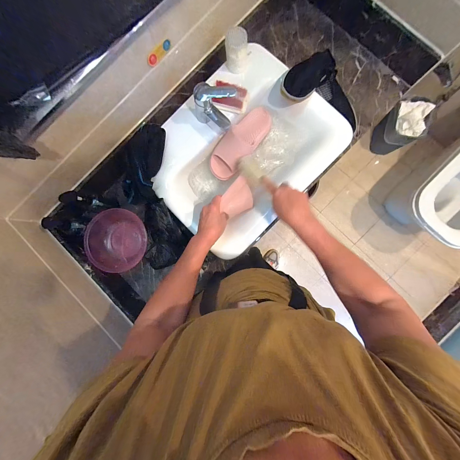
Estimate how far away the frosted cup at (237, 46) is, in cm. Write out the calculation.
Endpoints: (236, 26), (236, 73)
Real span ≈ 12.4 cm
Apparent span = 73 − 26 = 47 px
Focal length ≈ 200 px
Distance = focal length × real span / apparent span = 200 × 12.4 / 47 = 52.8 cm
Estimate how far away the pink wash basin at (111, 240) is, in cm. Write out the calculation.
Endpoints: (115, 208), (115, 273)
Real span ≈ 21.1 cm
Apparent span = 273 − 208 = 65 px
Distance = focal length × real span / apparent span = 200 × 21.1 / 65 = 64.9 cm
